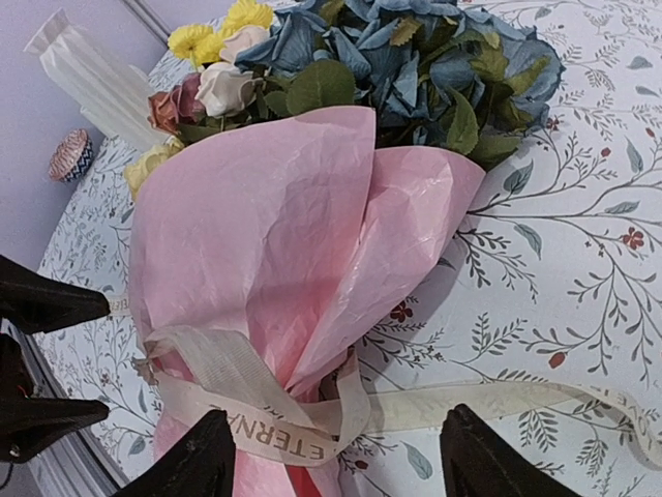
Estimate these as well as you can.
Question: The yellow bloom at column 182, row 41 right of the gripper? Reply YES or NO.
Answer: NO.

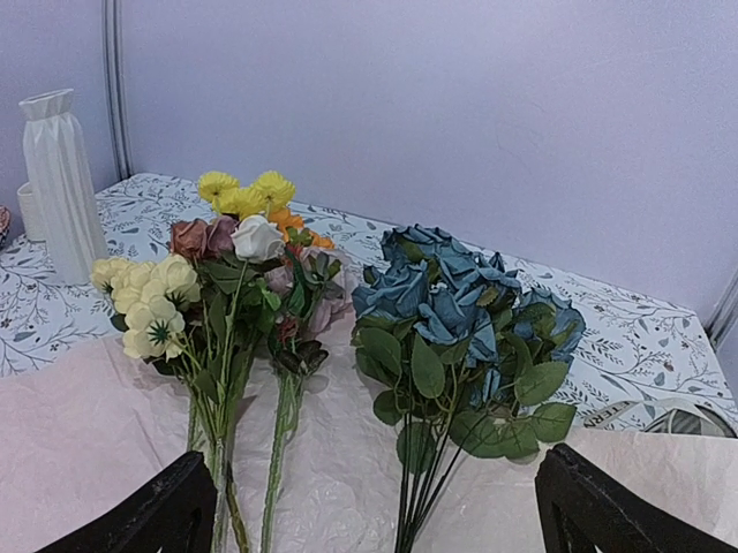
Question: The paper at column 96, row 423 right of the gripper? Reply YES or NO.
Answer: NO.

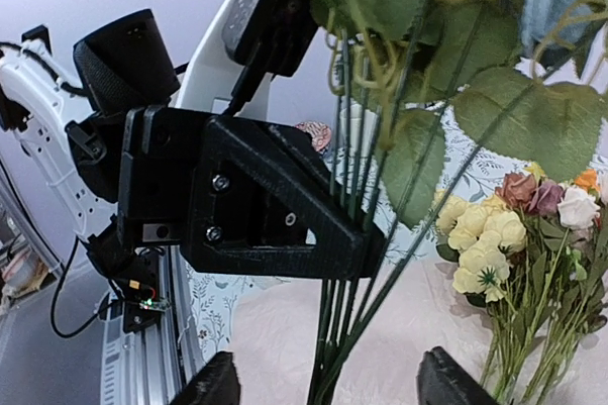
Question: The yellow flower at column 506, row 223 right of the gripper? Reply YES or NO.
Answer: YES.

